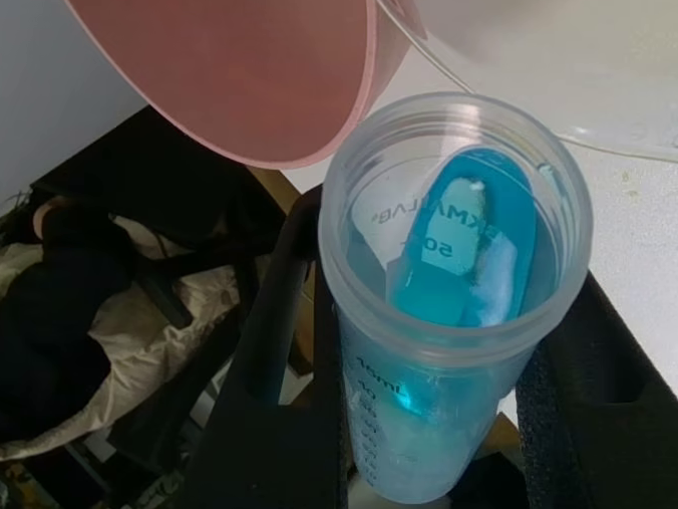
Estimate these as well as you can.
| the point at column 63, row 247 vs the point at column 668, row 262 depth delta | 26 in |
| the pink bowl at column 212, row 30 distance from the point at column 63, row 247 | 29 in |
| closest between the pink bowl at column 212, row 30 and the point at column 634, row 484 | the point at column 634, row 484 |
| the point at column 208, row 363 range from camera | 41 in |
| depth at the point at column 106, row 377 | 39 in |
